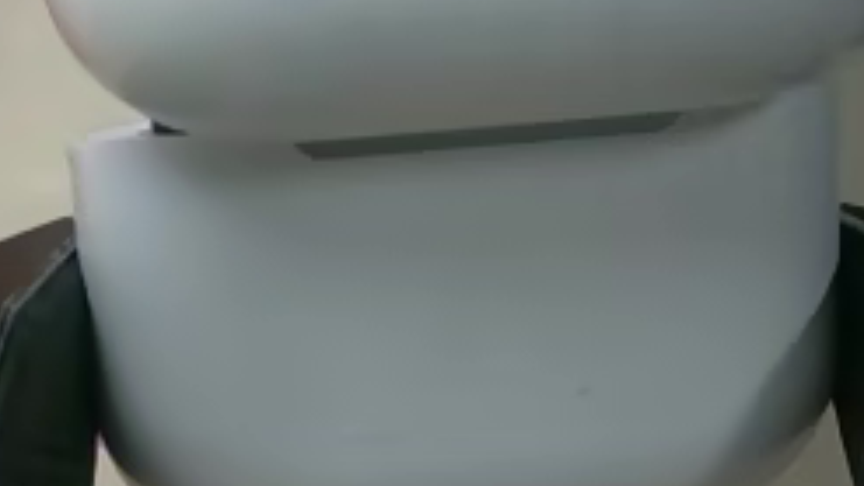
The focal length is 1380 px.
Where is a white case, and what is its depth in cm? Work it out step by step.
Position in the image: (473, 148)
Endpoints: (73, 176), (834, 130)
Span in the image = √((834 − 73)² + (176 − 130)²) = 762 px
Physical span ≈ 4.8 cm
Depth = focal length × physical span / span in the image = 1380 × 4.8 / 762 = 8.7 cm
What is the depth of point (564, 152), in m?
0.085
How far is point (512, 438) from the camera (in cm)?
8.6
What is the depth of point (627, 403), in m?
0.086
